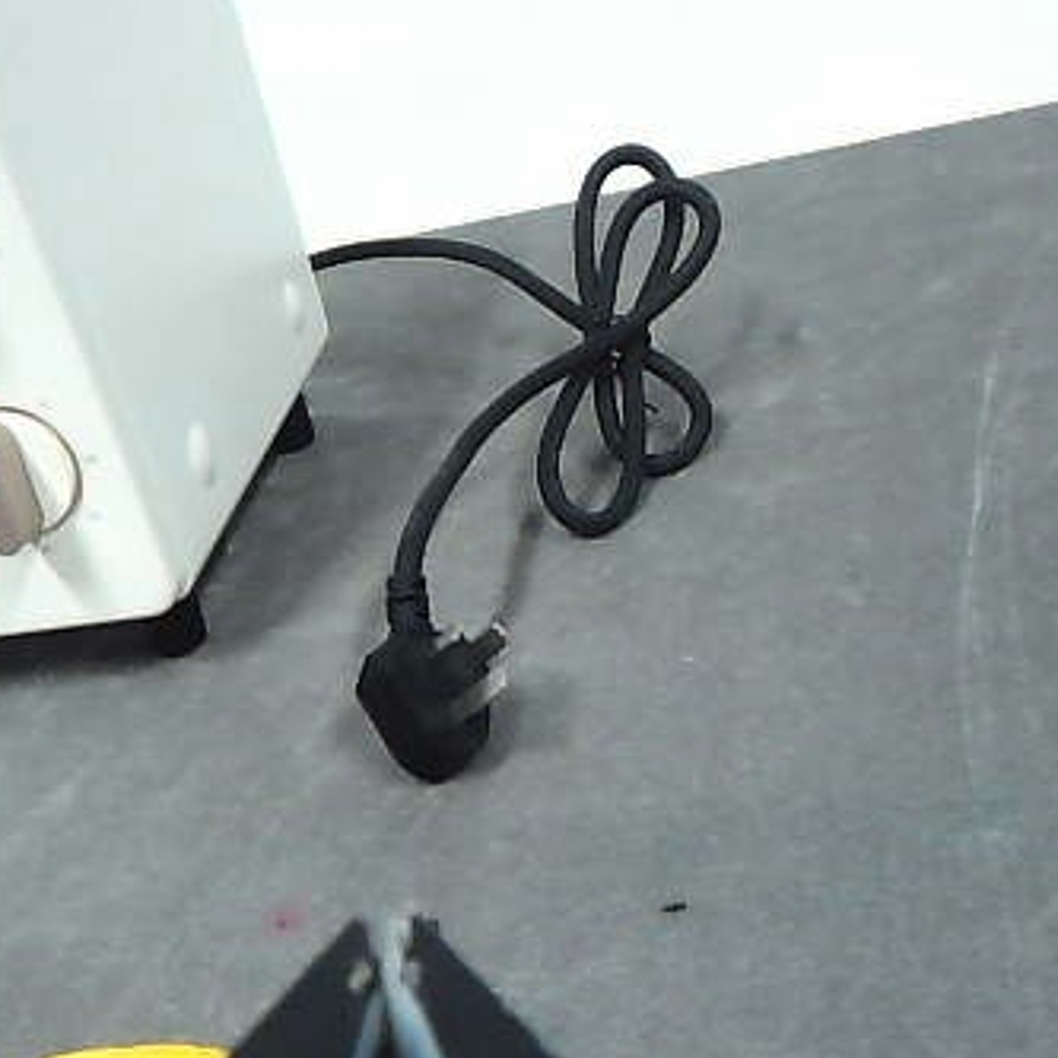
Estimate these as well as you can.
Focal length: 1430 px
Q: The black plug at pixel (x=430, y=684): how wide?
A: About 32 millimeters.
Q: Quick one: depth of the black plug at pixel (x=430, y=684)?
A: Maybe 347 millimeters.
